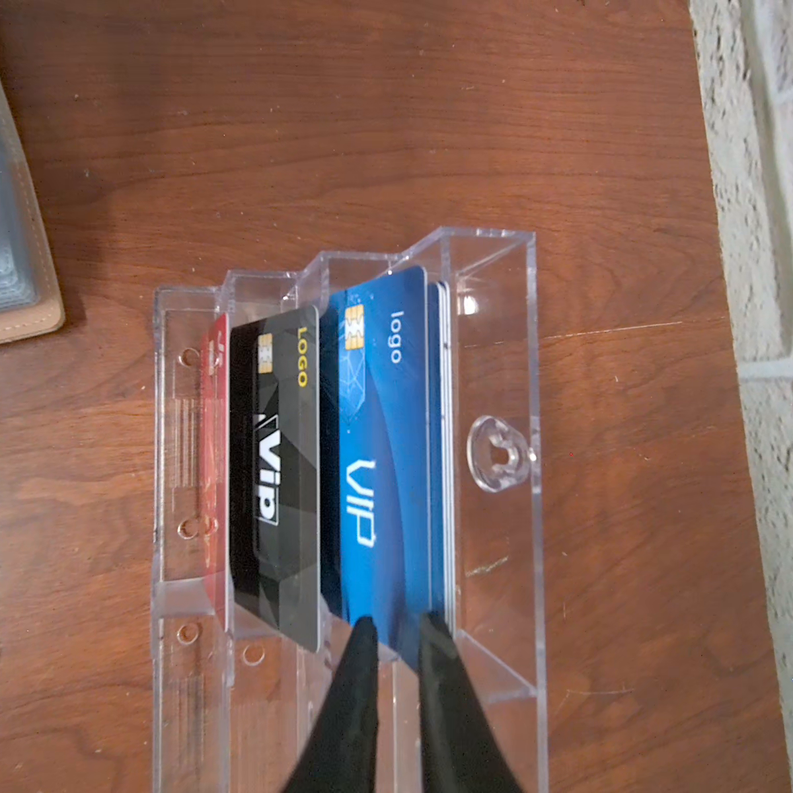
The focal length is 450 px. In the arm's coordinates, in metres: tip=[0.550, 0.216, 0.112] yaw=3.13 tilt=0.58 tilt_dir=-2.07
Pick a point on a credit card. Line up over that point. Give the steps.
Credit card: pixel (384, 446)
Going straight down, the gripper lands at: (394, 623)
Gap right in the picture ≈ 0.000 m
Gap up in the picture ≈ 0.038 m
Picture right, in the arm's axes = (cos(yaw), sin(yaw)) = (cos(3.13), sin(3.13)) = (-1.000, 0.012)
Picture up, in the arm's axes = (-sin(yaw), cos(yaw)) = (-0.012, -1.000)
Move = gap right · picture right + gap up · picture up = 0.000 · (-1.000, 0.012) + 0.038 · (-0.012, -1.000) = (0.000, -0.038) m
New position = tip + move = (0.550, 0.216) + (0.000, -0.038) = (0.550, 0.178) m
Distance to move = √(0.000² + (-0.038)²) = 0.038 m
Lined up to begin with (within 0.02 m)? 0.038 ≥ 0.02, so no
